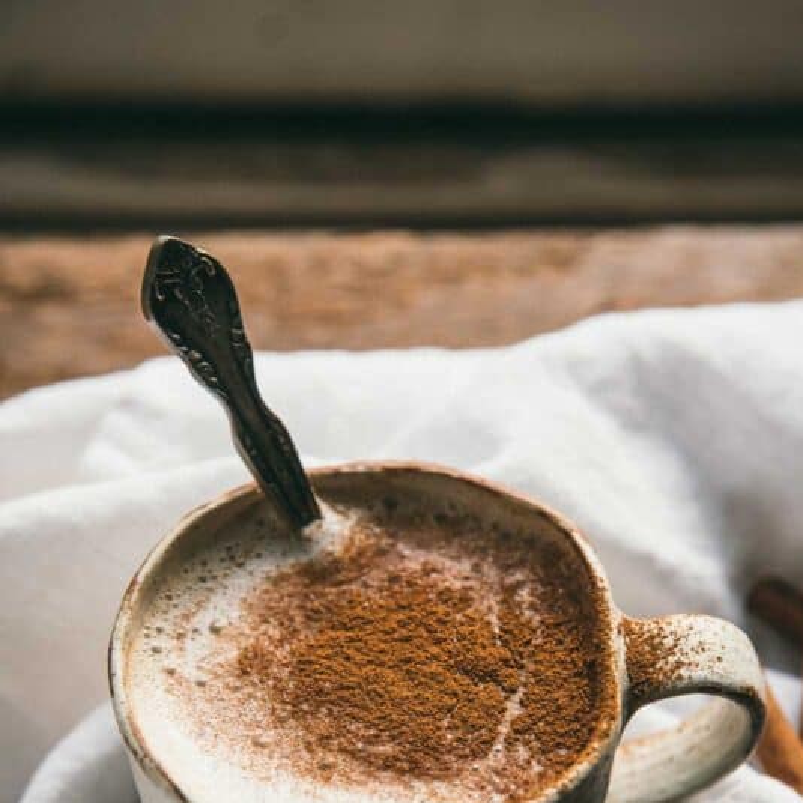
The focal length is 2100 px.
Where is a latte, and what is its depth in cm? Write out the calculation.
Location: (372, 666)
Opposite edges: (133, 689), (602, 644)
Span in pixels = sqrt((602 - 133)^2 + (689 - 644)^2) = 471 px
Real span: about 9.2 cm
Distance from the camera = focal length * real span / span in pixels = 2100 * 9.2 / 471 = 41.0 cm
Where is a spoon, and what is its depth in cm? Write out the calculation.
Location: (223, 367)
Opposite edges: (160, 238), (307, 524)
Span in pixels = sqrt((307 - 160)^2 + (524 - 238)^2) = 322 px
Real span: about 6.3 cm
Distance from the camera = focal length * real span / span in pixels = 2100 * 6.3 / 322 = 41.1 cm
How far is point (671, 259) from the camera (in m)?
0.628
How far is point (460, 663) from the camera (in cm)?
41.0
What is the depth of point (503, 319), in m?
0.593
